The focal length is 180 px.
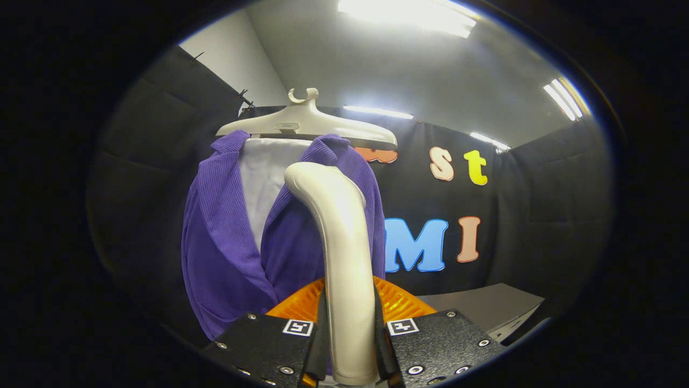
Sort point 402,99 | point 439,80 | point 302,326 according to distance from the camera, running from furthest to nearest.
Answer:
point 402,99 > point 439,80 > point 302,326

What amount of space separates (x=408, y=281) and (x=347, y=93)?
2.839 metres

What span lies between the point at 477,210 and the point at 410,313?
1.050 meters

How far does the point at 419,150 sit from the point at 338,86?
2107mm

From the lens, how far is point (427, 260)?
30.24 inches

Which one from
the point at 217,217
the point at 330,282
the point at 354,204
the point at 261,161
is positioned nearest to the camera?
the point at 330,282

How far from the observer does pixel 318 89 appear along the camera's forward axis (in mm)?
2179

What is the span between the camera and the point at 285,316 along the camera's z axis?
0.242ft

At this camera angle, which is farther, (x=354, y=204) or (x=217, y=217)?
(x=217, y=217)

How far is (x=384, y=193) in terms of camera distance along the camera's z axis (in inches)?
33.15

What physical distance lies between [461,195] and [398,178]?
1.297ft

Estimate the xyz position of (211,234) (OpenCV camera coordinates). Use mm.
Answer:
(-192, 53, 184)

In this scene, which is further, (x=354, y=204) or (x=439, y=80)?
(x=439, y=80)

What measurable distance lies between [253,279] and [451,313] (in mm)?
223

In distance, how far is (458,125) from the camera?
251.1 centimetres

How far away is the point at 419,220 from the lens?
2.685 feet

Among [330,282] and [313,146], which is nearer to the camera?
[330,282]

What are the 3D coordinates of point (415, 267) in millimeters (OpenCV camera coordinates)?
(316, 367, 759)

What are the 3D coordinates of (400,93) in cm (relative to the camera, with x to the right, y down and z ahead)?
(75.0, -184.0, 209.2)

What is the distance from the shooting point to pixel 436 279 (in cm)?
74.8

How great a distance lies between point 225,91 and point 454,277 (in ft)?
6.028

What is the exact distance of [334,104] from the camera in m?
2.580

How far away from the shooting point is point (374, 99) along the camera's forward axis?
7.750 feet
